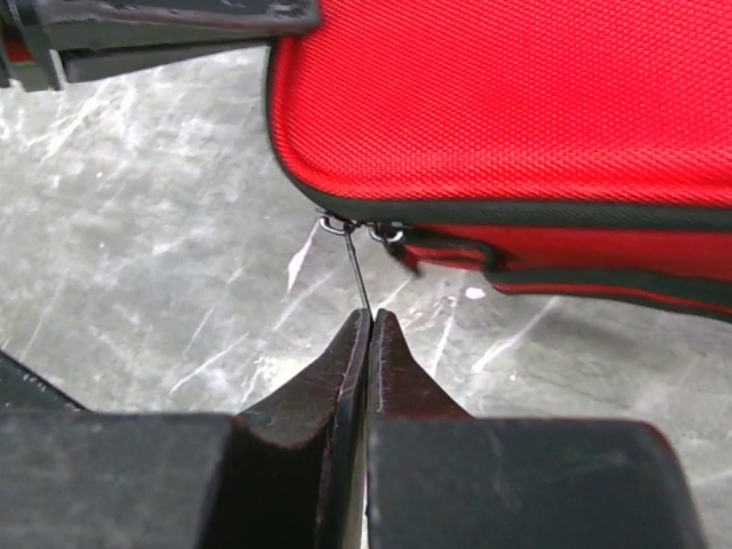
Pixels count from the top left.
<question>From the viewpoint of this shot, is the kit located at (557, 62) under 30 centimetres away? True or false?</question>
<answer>true</answer>
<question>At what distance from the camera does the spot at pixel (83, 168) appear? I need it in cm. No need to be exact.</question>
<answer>32</answer>
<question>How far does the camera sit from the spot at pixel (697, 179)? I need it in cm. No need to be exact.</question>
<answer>11</answer>
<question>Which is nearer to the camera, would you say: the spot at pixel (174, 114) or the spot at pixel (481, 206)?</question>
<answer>spot at pixel (481, 206)</answer>
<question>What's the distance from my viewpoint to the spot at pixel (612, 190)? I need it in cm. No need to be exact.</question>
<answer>12</answer>
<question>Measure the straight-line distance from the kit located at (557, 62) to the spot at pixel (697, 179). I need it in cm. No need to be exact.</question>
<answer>4</answer>
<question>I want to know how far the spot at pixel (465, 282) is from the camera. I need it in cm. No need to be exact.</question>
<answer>23</answer>
